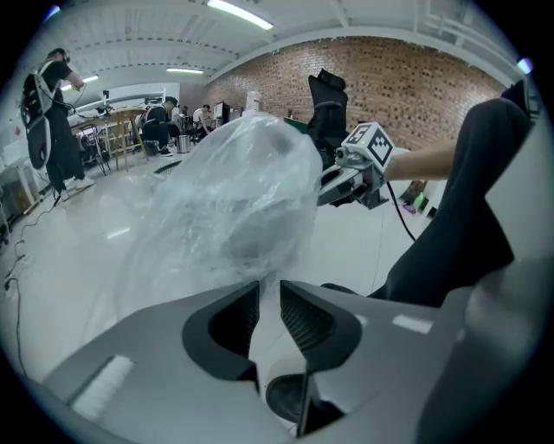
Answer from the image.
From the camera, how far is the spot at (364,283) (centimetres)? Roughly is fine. That's 34 cm.
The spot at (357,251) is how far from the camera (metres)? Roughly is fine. 0.46 m from the camera.
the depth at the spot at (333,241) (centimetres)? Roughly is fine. 49 cm from the camera.
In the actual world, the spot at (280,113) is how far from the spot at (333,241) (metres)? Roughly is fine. Somewhere around 2.88 m.
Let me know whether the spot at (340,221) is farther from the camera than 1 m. No.
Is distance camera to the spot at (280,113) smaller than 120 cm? No.
